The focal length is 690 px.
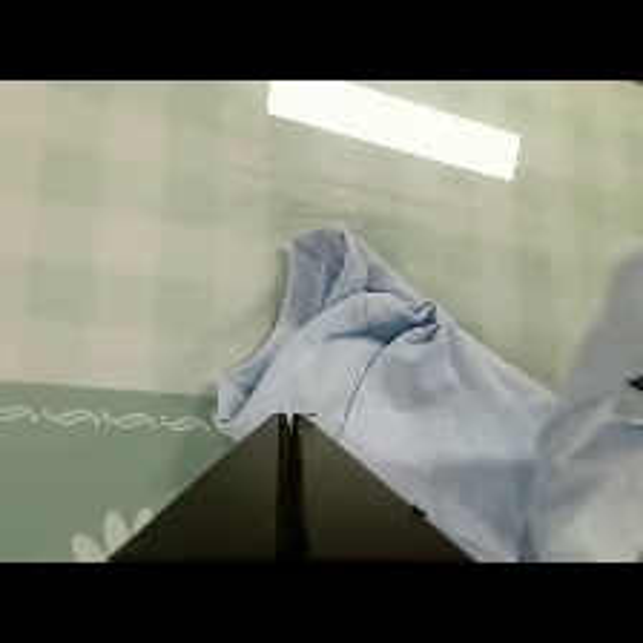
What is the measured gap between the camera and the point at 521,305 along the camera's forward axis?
584 millimetres

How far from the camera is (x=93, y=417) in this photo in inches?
16.02

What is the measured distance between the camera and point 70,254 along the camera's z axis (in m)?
0.42

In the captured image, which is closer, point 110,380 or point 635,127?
point 110,380

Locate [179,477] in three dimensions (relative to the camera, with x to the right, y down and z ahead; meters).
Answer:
(-0.073, 0.089, 0.421)

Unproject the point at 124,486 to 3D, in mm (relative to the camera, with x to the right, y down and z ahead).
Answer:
(-102, 90, 405)

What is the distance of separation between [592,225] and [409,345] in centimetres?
27.5

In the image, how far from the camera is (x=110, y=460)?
405mm

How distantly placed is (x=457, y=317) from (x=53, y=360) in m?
0.31

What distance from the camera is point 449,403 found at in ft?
1.65

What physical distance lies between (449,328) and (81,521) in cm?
28.0

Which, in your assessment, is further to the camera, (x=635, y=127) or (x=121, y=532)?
(x=635, y=127)

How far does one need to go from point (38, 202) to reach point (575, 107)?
0.52 metres

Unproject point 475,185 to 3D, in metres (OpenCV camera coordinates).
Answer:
(0.151, -0.127, 0.592)

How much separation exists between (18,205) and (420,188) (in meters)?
0.31

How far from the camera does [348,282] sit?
488 mm

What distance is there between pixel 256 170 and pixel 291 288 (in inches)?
3.60

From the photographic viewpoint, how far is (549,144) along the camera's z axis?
0.65 meters

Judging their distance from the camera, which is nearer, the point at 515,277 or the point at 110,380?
the point at 110,380

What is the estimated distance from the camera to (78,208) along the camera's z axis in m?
0.43

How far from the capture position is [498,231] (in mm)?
592
